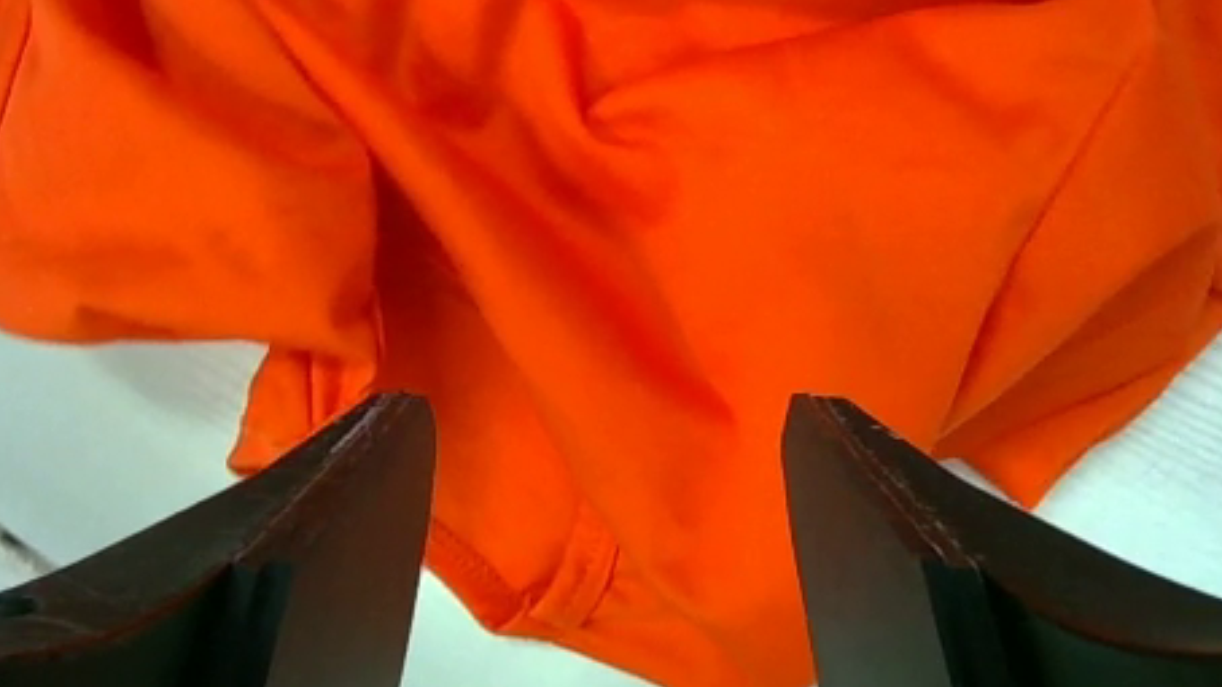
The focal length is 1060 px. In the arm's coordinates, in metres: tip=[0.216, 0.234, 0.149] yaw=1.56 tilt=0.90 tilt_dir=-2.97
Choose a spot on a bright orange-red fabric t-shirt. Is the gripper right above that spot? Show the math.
Bright orange-red fabric t-shirt: at (598, 39)
Going straight down, the gripper lands at: (722, 362)
Gap right in the picture ≈ -0.037 m
Gap up in the picture ≈ 0.089 m
Picture right, in the arm's axes = (cos(yaw), sin(yaw)) = (cos(1.56), sin(1.56)) = (0.011, 1.000)
Picture up, in the arm's axes = (-sin(yaw), cos(yaw)) = (-1.000, 0.011)
Move = gap right × picture right + gap up × picture up = -0.037 × (0.011, 1.000) + 0.089 × (-1.000, 0.011) = (-0.089, -0.036) m
Goal = tip + move = (0.216, 0.234) + (-0.089, -0.036) = (0.127, 0.198) m
Distance to move = √((-0.089)² + (-0.036)²) = 0.096 m
Lined up (within 0.02 m)? 0.096 ≥ 0.02, so no
